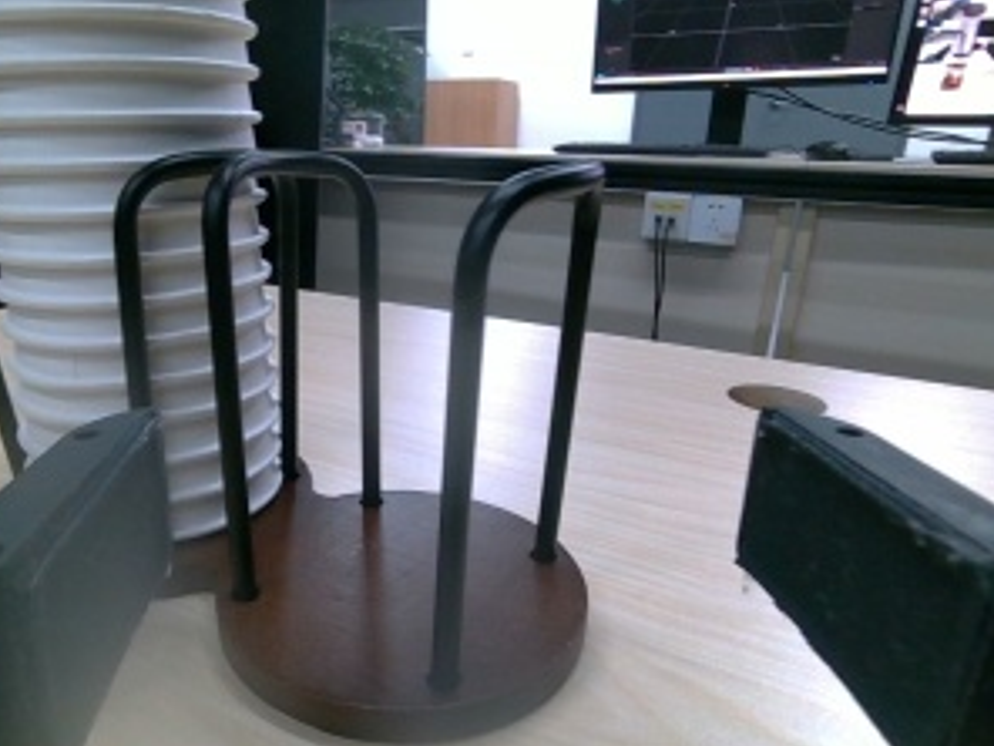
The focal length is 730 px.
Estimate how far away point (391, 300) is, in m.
1.73
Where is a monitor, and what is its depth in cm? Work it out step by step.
Pixel: (727, 45)
Endpoints: (596, 70), (888, 70)
Apparent size = 888 − 596 = 292 px
Physical size ≈ 58.7 cm
Depth = focal length × physical size ÷ apparent size = 730 × 58.7 ÷ 292 = 146.8 cm
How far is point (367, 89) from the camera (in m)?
4.17
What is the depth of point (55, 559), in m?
0.07
